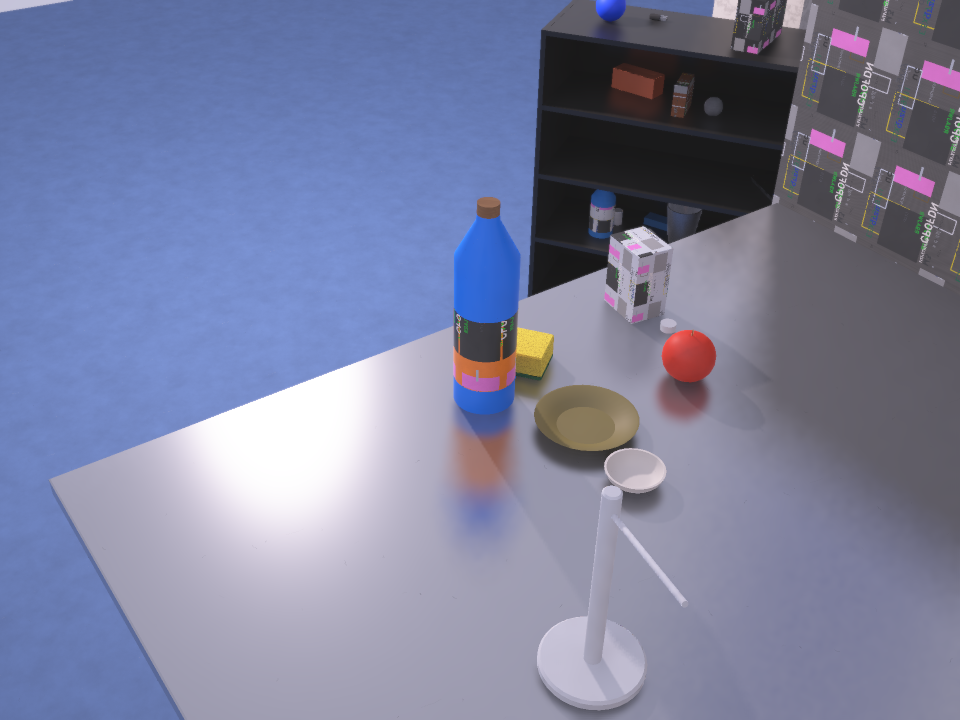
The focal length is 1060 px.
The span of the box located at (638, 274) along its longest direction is 0.15 meters.
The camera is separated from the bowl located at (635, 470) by 1.41 meters.
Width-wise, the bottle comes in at 0.09 meters.
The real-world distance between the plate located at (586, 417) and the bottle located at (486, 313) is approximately 0.22 meters.
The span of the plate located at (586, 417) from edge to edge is 0.14 meters.
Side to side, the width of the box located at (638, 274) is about 0.10 meters.
